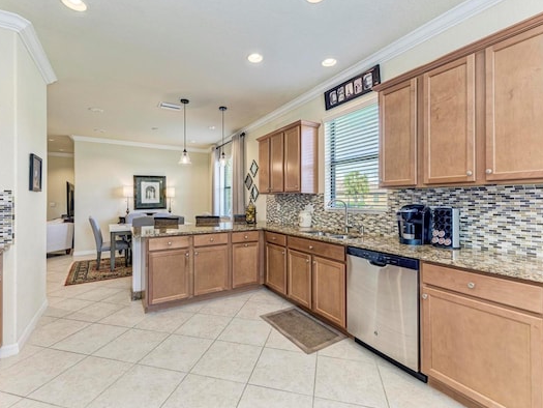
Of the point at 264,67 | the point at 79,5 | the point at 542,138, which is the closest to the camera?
the point at 542,138

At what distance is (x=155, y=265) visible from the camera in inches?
122

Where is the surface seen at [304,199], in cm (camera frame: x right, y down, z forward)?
(48, -7, 405)

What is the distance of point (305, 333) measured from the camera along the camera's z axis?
8.78ft

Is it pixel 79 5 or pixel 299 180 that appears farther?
pixel 299 180

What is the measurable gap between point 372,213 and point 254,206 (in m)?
2.36

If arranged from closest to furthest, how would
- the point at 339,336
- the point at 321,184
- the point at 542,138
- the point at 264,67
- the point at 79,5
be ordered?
the point at 542,138 → the point at 79,5 → the point at 339,336 → the point at 264,67 → the point at 321,184

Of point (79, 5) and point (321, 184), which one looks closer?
point (79, 5)

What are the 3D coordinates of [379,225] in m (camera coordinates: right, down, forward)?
(1.12, 0.22, 2.90)

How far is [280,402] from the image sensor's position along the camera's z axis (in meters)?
1.78

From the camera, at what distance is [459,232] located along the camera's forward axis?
2218mm

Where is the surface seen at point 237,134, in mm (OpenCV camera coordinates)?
(-751, -1528, 5928)

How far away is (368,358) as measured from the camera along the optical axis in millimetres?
2275

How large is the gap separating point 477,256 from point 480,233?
1.06ft

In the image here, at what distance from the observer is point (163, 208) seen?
24.5 feet

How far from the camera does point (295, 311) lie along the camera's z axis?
10.5 ft

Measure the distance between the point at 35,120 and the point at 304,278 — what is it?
328cm

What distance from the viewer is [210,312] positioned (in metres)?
3.15

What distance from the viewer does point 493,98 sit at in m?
1.76

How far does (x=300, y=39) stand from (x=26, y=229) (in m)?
3.13

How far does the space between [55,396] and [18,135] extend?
6.70ft

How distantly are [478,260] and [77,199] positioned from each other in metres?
7.51

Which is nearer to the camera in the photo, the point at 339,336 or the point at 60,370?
the point at 60,370
